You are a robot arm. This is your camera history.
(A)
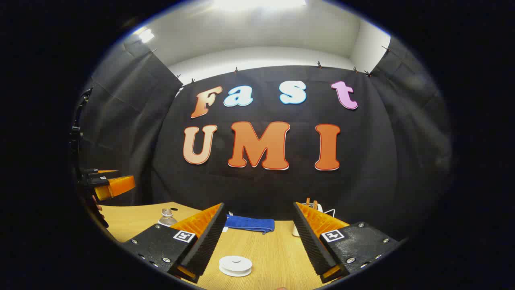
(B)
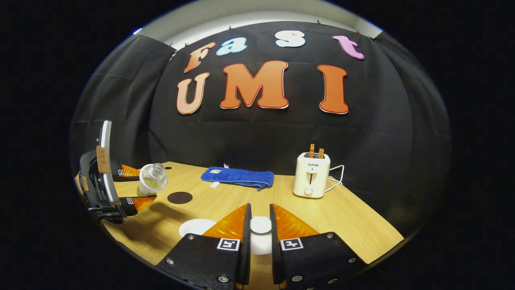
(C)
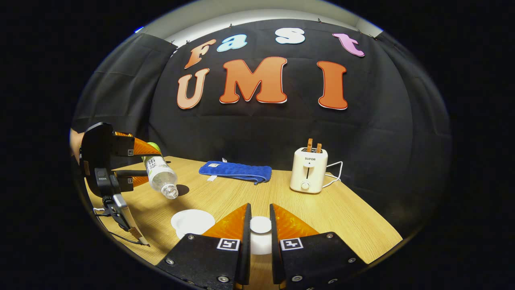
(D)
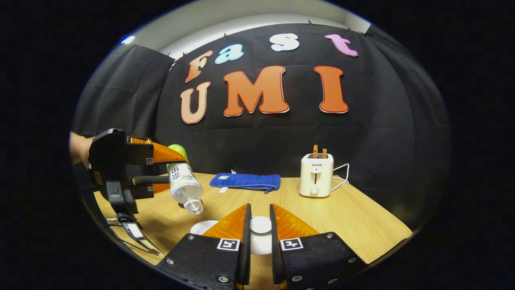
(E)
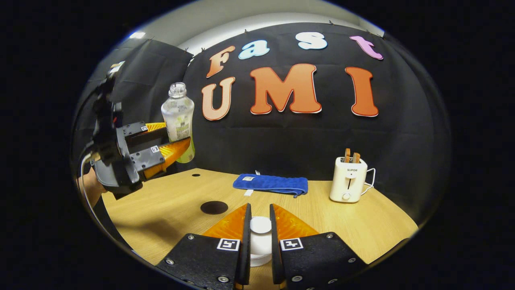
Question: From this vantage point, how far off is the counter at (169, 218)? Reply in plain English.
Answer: The camera is 26.0 centimetres from the counter at (169, 218).

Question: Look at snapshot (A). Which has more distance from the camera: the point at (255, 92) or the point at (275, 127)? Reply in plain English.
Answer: Farther: the point at (255, 92)

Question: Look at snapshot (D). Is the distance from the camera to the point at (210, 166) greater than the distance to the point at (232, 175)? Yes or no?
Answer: yes

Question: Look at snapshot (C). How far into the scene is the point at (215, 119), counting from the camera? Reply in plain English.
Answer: About 65.8 centimetres from the camera.

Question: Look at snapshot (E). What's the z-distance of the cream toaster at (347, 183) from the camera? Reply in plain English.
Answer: I'd estimate 31.6 centimetres.

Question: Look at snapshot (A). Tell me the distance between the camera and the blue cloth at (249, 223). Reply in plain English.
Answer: The blue cloth at (249, 223) sits about 55.5 centimetres away.

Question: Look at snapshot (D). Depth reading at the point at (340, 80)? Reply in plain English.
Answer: Close to 43.1 centimetres.

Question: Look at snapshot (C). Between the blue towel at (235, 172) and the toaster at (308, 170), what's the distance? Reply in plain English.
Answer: Around 30.8 centimetres.

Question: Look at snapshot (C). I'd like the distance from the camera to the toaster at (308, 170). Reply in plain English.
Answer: The toaster at (308, 170) sits about 37.3 centimetres away.

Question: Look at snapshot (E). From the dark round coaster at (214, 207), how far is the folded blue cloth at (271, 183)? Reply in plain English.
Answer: My estimate is 26.1 centimetres.

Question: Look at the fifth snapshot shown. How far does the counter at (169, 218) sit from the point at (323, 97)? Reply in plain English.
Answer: About 77.5 centimetres.

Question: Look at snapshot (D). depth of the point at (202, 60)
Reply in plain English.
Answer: 70.0 centimetres from the camera.

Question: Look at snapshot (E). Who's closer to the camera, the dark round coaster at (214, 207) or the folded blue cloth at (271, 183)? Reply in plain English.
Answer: The dark round coaster.

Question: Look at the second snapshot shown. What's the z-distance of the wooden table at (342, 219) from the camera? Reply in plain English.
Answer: I'd estimate 23.4 centimetres.

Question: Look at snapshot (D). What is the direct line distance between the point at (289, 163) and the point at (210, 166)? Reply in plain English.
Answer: Estimated: 47.5 centimetres.

